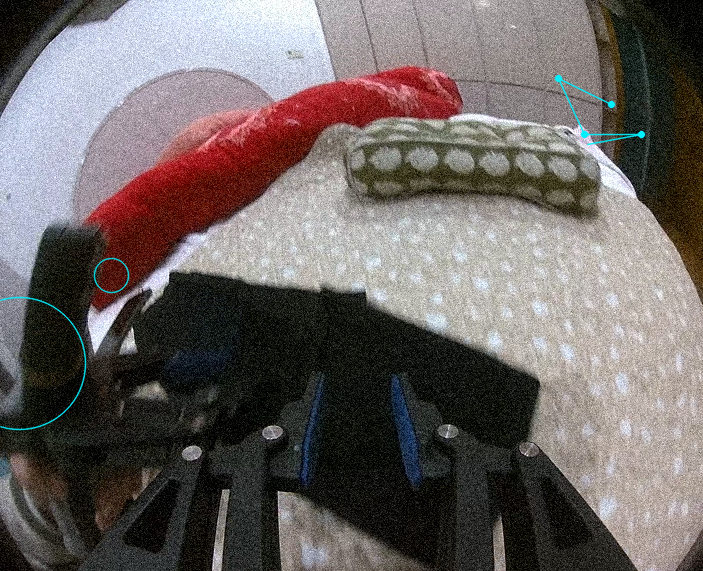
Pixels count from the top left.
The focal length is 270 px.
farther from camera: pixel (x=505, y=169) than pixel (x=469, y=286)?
yes

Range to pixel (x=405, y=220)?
33.8 cm

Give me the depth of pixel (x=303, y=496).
13.8 cm

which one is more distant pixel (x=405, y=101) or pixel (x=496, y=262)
pixel (x=405, y=101)

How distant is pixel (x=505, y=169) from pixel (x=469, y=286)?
20.1 cm

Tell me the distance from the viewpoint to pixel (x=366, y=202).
40.5 cm

